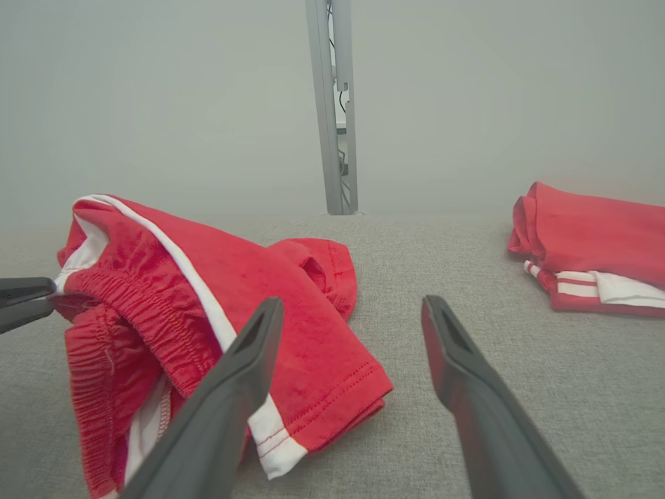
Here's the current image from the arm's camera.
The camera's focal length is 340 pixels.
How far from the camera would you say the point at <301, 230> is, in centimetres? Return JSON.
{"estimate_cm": 41.5}

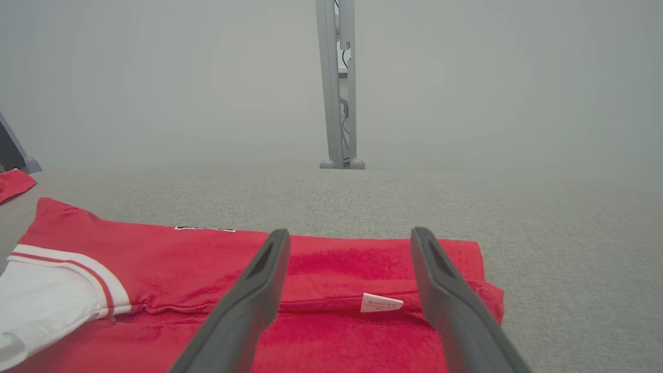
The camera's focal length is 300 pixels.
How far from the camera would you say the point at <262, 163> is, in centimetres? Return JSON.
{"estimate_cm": 82.0}

